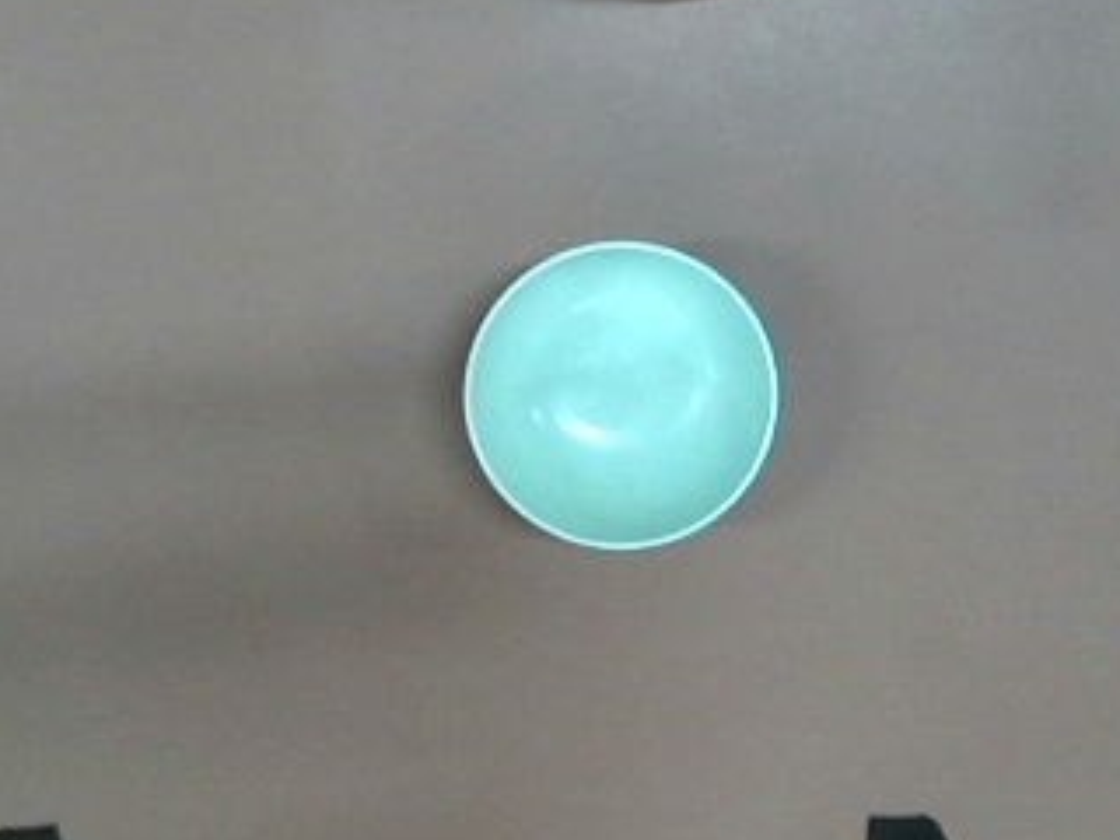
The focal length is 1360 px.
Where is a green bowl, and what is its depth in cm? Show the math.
Location: (624, 397)
Edges: (463, 395), (778, 395)
Span in pixels = 778 - 463 = 315 px
Real span: about 13.9 cm
Depth = focal length * real span / span in pixels = 1360 * 13.9 / 315 = 60.0 cm
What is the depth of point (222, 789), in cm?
66.6
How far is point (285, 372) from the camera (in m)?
0.633
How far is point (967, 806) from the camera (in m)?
0.653
